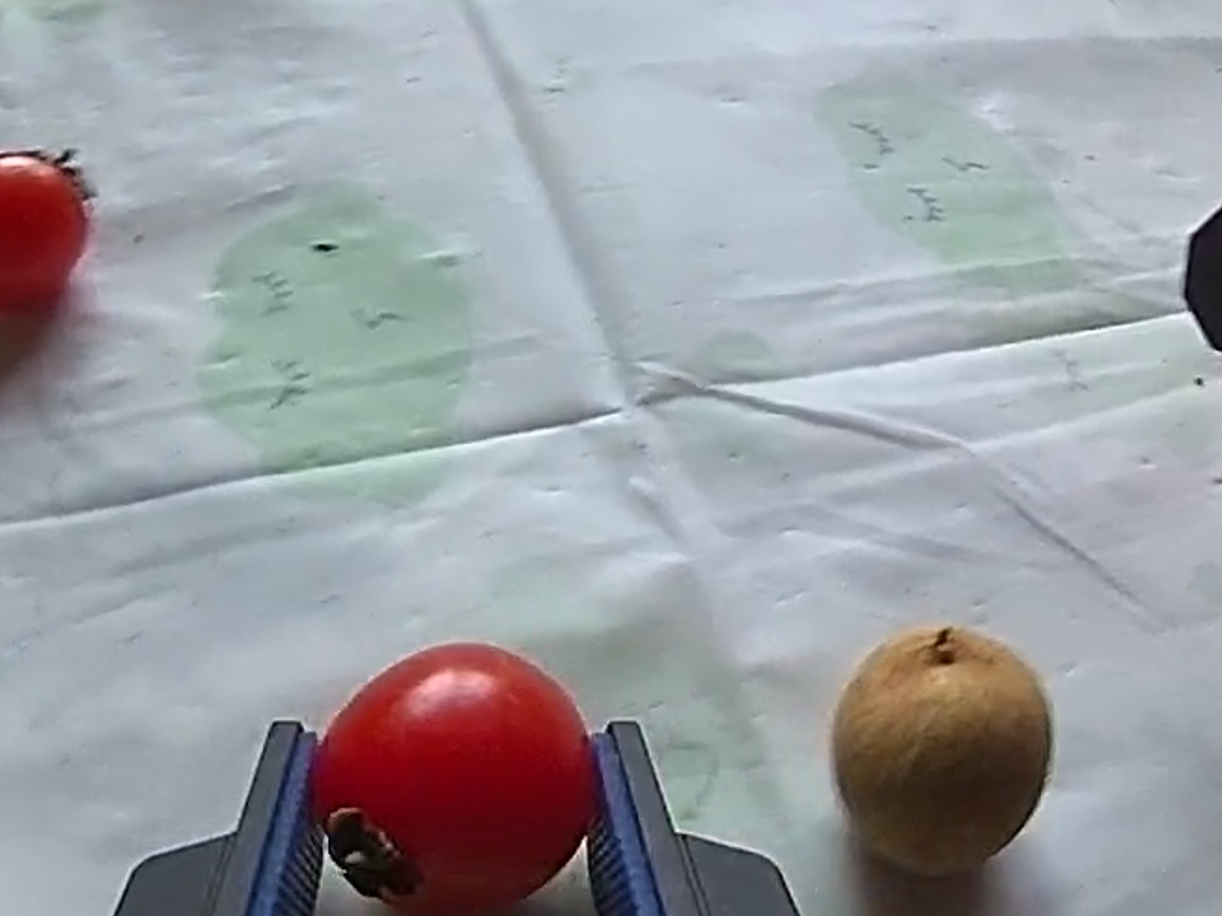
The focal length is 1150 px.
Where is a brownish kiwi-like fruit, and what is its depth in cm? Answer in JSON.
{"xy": [939, 728], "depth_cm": 11.2}
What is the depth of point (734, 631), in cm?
14.5
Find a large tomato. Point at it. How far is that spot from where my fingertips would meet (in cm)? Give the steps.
Where the fingertips would meet: pixel (444, 770), depth ≈ 13.1 cm
Large tomato: pixel (452, 778), depth ≈ 10.5 cm
Ahead = object depth - fingertip depth = 10.5 - 13.1 = -2.6 cm
Right of the fingertips ≈ 0.1 cm
Down from the fingertips ≈ -0.6 cm
Total distance = √(ahead² + right² + down²) = √((-2.6)² + 0.1² + (-0.6)²) = 2.7 cm
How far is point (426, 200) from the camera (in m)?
0.203
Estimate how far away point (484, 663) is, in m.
0.115
